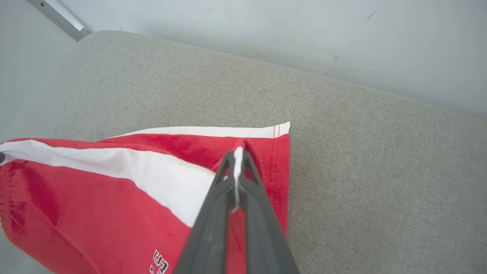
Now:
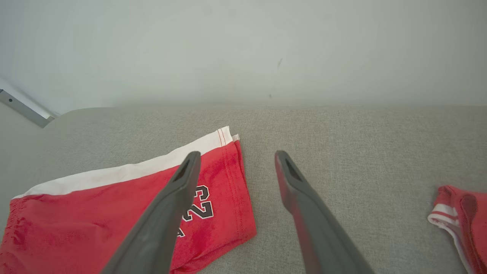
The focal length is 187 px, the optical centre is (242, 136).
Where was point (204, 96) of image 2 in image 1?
[250, 41]
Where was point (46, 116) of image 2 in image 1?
[79, 28]
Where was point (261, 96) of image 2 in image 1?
[324, 57]
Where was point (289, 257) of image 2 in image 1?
out of view
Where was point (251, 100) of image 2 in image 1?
[309, 58]
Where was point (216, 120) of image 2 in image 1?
[263, 88]
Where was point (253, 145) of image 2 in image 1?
[306, 142]
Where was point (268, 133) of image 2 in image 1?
[330, 128]
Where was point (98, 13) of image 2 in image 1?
out of view
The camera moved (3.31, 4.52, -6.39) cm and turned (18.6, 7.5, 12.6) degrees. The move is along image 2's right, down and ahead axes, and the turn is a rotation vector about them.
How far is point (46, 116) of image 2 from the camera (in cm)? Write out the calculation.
In image 1: (79, 28)
Lens distortion: too large to triangulate
Estimated depth ≈ 79.1 cm
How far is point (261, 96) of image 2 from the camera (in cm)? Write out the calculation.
In image 1: (324, 57)
Lens distortion: small
Without the rotation = (324, 57) rotated by (-18.6, -7.5, -12.6) degrees = (280, 112)
Disparity in x = 280 - 261 = 19 px
Pixels from centre = 280 - 242 = 38 px
Depth = (focal length · move right - pixels from centre · move ahead) / disparity = (187 · 3.31 - 38 · (-6.39)) / 19 = (618.97 - (-242.82)) / 19 = 861.79 / 19 = 45.4 cm
